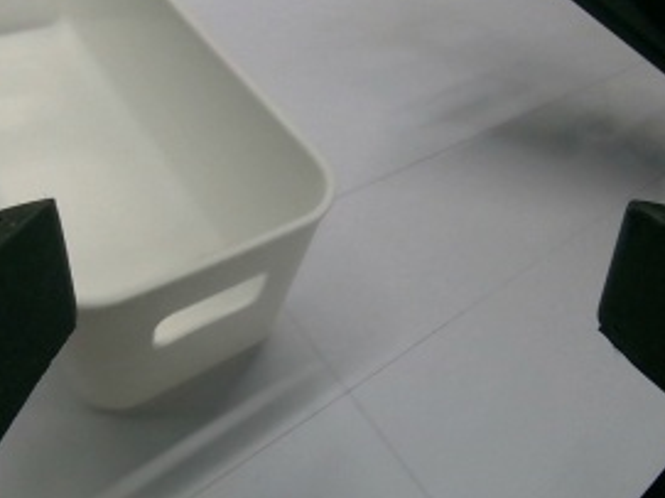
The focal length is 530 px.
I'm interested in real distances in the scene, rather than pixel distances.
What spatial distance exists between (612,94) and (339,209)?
0.285 m

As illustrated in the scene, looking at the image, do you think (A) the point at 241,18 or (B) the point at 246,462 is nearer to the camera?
(B) the point at 246,462

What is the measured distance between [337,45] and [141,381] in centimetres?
29.7

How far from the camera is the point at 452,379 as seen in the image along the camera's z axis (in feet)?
0.816

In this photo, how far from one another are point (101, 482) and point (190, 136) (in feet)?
0.502

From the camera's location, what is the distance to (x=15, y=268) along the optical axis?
0.235ft

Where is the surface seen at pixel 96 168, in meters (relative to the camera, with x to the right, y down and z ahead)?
(-0.123, -0.042, 0.271)

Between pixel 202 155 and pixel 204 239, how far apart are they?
0.133 feet

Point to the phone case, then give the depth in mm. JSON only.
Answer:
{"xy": [639, 15], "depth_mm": 325}

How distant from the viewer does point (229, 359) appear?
8.96 inches

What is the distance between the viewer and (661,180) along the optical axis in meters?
0.386

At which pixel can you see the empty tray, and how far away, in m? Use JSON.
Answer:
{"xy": [199, 325], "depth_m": 0.176}

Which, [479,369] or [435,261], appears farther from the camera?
[435,261]

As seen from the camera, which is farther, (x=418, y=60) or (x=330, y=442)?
(x=418, y=60)

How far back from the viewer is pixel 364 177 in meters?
0.316

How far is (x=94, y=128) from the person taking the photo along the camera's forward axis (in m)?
0.287

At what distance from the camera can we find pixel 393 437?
0.737 ft

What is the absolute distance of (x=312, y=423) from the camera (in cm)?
22.0

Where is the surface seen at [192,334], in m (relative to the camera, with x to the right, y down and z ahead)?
(-0.047, 0.029, 0.177)
